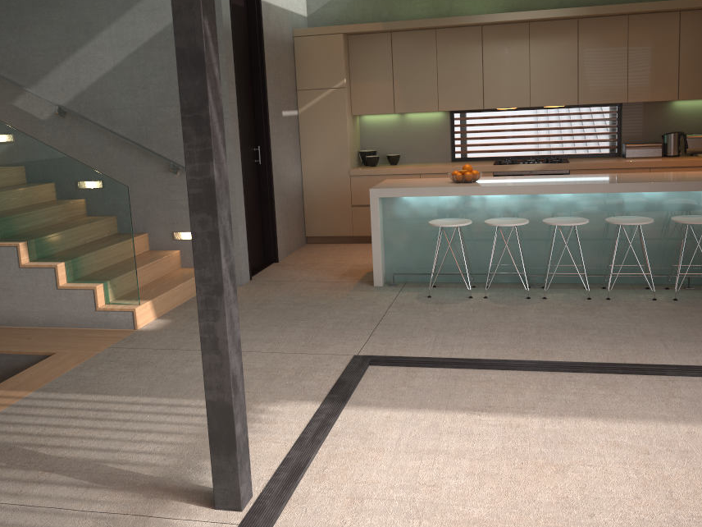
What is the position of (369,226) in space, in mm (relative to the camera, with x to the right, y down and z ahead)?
(222, -450, 8674)

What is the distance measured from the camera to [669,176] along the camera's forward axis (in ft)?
20.6

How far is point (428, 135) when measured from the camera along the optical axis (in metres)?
8.88

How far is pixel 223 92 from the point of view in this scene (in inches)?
260

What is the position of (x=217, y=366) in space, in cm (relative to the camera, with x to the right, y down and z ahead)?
(-53, 41, 295)

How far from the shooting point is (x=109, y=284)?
19.0ft

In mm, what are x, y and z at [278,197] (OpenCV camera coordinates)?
(-796, -727, 7935)

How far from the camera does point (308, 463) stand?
11.3 feet

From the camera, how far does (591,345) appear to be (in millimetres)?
4801

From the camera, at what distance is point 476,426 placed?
12.4 feet

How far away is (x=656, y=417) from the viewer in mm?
3761

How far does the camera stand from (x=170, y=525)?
3.00 metres

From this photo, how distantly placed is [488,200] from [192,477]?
392 centimetres

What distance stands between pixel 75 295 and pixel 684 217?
4926 millimetres

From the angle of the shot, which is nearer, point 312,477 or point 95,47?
point 312,477

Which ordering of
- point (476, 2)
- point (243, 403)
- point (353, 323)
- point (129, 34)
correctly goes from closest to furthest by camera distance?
point (243, 403) → point (353, 323) → point (129, 34) → point (476, 2)

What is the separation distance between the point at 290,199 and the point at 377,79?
5.79 feet

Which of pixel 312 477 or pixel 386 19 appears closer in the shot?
pixel 312 477

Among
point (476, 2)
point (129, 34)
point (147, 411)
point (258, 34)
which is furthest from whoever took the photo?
point (476, 2)

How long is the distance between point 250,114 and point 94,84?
60.6 inches

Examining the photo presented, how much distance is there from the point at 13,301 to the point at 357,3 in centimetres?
528

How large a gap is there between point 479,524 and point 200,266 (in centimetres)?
150
